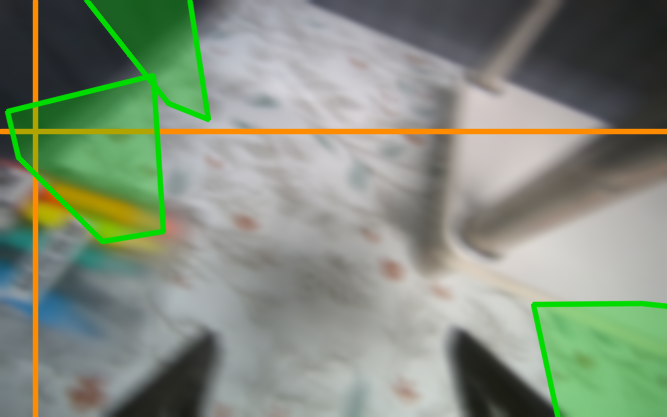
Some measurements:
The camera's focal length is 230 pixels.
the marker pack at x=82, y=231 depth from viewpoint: 0.15m
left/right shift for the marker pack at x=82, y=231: 0.16m to the left
